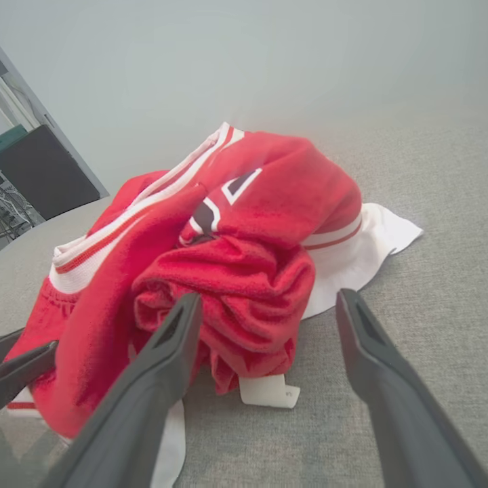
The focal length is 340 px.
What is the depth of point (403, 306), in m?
0.17
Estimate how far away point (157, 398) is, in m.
0.07
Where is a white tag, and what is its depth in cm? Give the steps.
Location: (268, 390)
Edge pixels: (240, 391), (299, 391)
Span in the image = 299 - 240 = 59 px
True span: about 3.0 cm
Distance from the camera = focal length * true span / span in the image = 340 * 3.0 / 59 = 17.3 cm
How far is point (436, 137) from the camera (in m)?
0.28
